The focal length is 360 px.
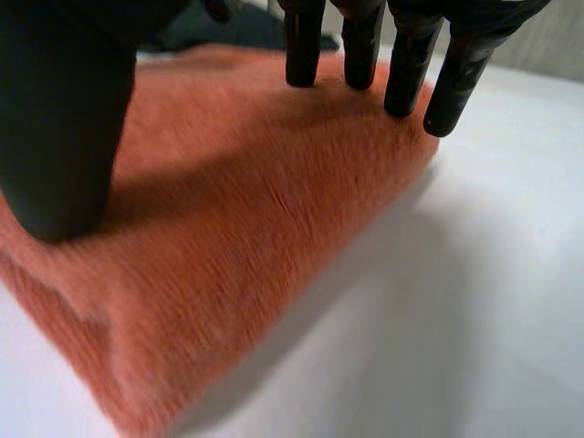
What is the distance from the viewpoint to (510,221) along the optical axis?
0.616 ft

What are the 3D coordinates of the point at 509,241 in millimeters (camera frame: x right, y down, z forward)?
(107, 12, 174)

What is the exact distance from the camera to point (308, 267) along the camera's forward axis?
5.08 inches

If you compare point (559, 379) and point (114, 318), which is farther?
point (559, 379)

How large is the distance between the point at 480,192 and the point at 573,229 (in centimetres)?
4.8

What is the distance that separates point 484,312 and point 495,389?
3.2cm

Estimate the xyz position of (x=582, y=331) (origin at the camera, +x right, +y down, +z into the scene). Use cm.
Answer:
(10.8, 4.3, 13.1)

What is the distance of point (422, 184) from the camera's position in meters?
0.21

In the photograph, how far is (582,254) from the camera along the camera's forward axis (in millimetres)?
168

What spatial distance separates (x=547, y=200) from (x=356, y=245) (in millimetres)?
129

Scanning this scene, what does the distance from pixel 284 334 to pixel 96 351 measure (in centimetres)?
5.8

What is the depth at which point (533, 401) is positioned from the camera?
0.11m

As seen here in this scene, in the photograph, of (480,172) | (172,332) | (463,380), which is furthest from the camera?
(480,172)

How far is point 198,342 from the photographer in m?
0.09

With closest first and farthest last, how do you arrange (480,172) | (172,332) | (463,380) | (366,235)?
(172,332) → (463,380) → (366,235) → (480,172)

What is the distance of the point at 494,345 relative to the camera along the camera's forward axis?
124 mm

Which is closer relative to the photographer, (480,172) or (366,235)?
(366,235)

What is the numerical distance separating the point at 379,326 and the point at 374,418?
0.110ft

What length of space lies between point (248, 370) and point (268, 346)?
1.1 cm

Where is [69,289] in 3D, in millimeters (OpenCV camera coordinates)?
(-59, 20, 97)

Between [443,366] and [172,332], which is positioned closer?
[172,332]

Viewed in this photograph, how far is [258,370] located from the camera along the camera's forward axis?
112mm

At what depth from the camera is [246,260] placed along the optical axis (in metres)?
0.11
